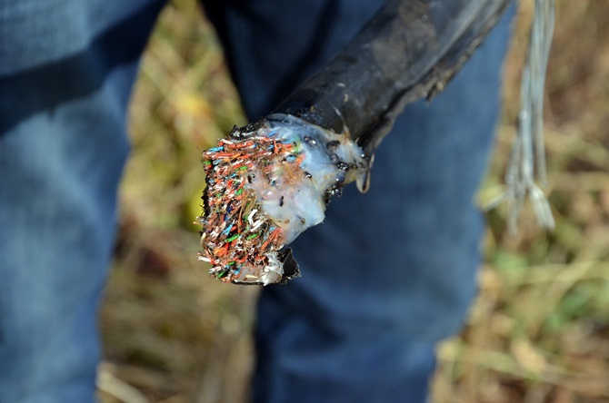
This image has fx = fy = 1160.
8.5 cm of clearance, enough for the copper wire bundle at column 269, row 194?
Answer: yes
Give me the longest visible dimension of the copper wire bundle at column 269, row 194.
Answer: 8 cm
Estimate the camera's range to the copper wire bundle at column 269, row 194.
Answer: 54 cm
